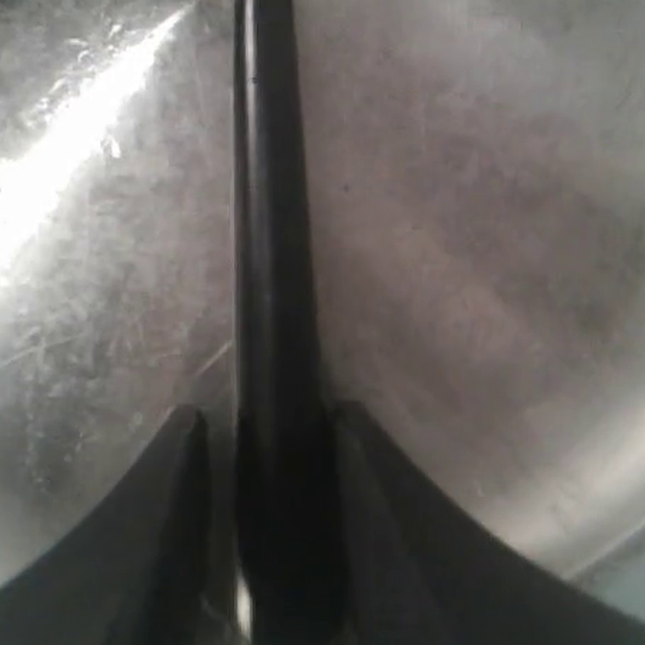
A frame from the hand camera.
[request] Would a small pan to the right move the plate at column 487, row 282 closer to the edge of the picture?
[reply] no
[request] Would a gripper entering from the right border of the photo reach the plate at column 487, row 282 sooner than one entering from the left border?
[reply] yes
